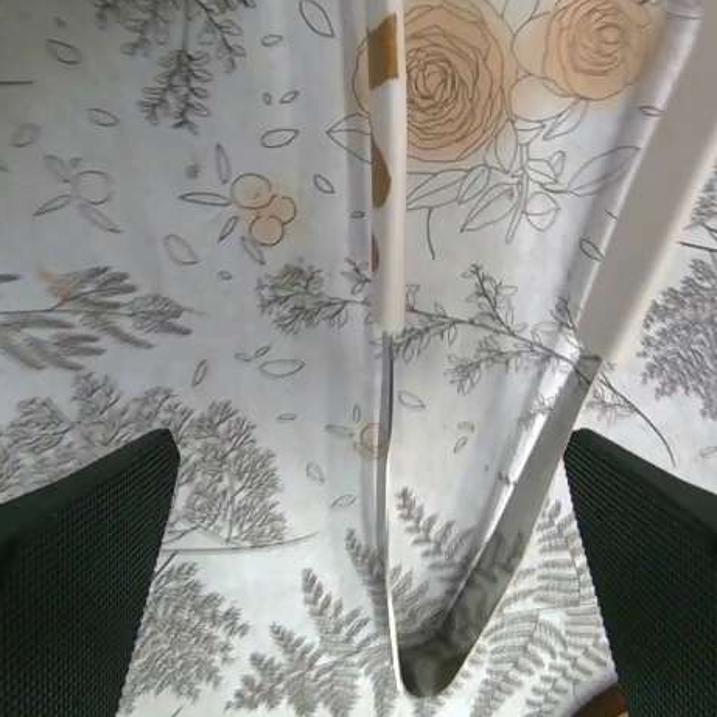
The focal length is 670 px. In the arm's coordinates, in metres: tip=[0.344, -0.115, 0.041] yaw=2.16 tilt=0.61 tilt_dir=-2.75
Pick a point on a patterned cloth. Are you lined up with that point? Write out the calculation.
Patterned cloth: pixel (44, 254)
Where the gripper would land if it went straight down: (359, 390)
Gap right in the image ≈ -0.076 m
Gap up in the image ≈ 0.038 m
Image right, in the arm's axes = (cos(yaw), sin(yaw)) = (cos(2.16), sin(2.16)) = (-0.556, 0.831)
Image up, in the arm's axes = (-sin(yaw), cos(yaw)) = (-0.831, -0.556)
Move = gap right * image right + gap up * image up = -0.076 * (-0.556, 0.831) + 0.038 * (-0.831, -0.556) = (0.011, -0.084) m
Target = tip + move = (0.344, -0.115) + (0.011, -0.084) = (0.355, -0.199) m
Length of the move = sqrt(0.011^2 + (-0.084)^2) = 0.085 m
Lined up (within 0.02 m)? 0.085 >= 0.02, so no
